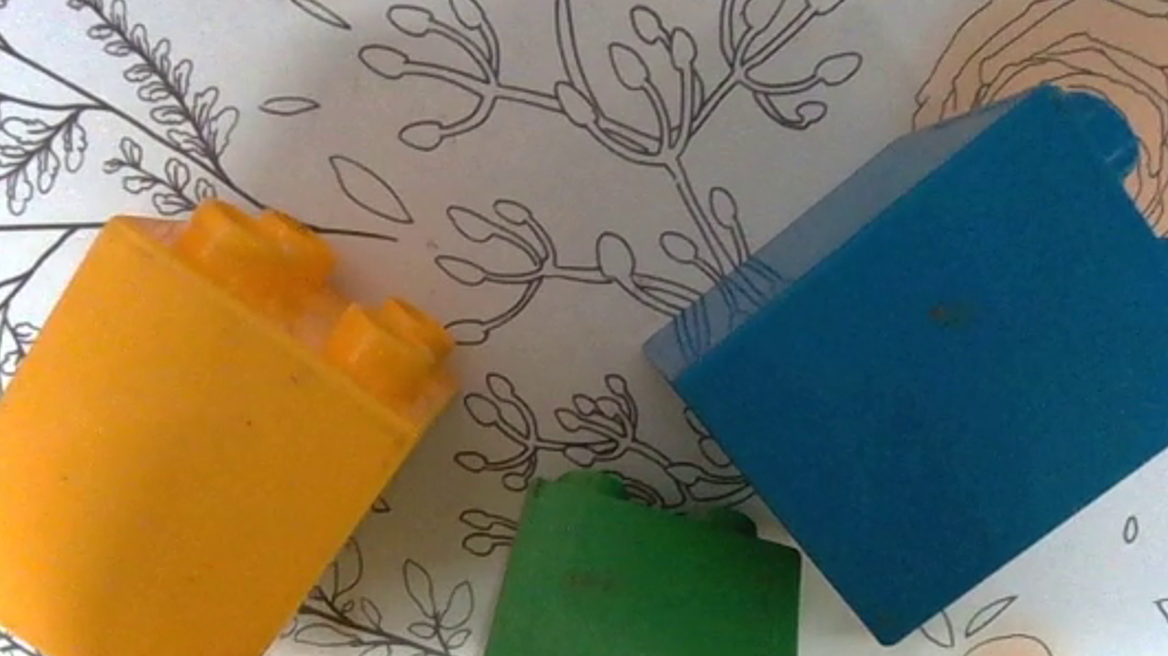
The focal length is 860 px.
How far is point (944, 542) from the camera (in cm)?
7.5
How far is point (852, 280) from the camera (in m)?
0.070
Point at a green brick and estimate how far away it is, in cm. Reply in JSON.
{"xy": [632, 654], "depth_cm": 8.5}
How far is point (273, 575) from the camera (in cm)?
7.6
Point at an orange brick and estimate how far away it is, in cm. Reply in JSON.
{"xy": [170, 489], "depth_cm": 7.5}
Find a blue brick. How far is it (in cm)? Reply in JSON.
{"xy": [960, 357], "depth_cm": 7.1}
